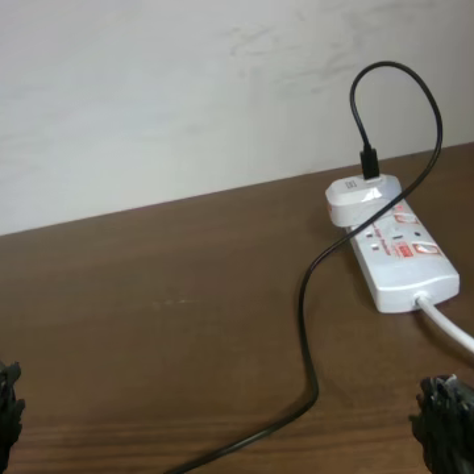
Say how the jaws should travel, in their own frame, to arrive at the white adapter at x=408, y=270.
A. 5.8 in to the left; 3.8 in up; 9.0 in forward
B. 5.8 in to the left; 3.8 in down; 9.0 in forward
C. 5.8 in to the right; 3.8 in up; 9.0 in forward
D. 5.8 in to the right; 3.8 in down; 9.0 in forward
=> D
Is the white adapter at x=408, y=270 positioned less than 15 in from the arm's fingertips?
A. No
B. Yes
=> B
